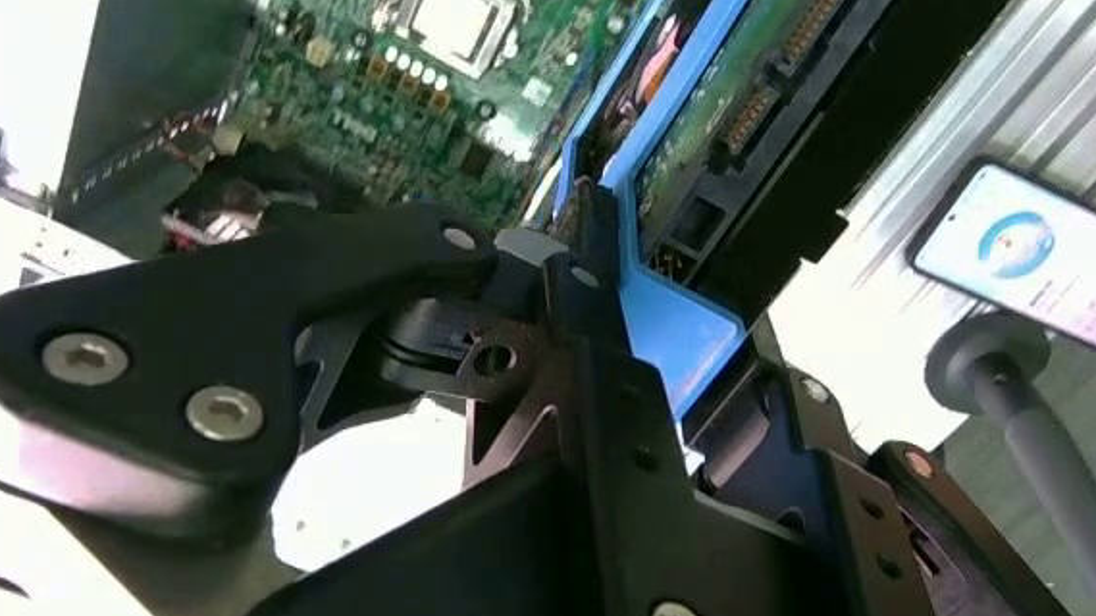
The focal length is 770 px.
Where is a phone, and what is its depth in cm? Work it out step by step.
Position in the image: (1004, 239)
Edge pixels: (1022, 314), (1074, 199)
Apparent size = √((1074 - 1022)² + (314 - 199)²) = 126 px
Physical size ≈ 7.8 cm
Distance from the camera = focal length × physical size / apparent size = 770 × 7.8 / 126 = 47.7 cm
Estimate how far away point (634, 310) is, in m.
0.132
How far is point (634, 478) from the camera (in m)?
0.081
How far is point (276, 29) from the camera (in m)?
0.402
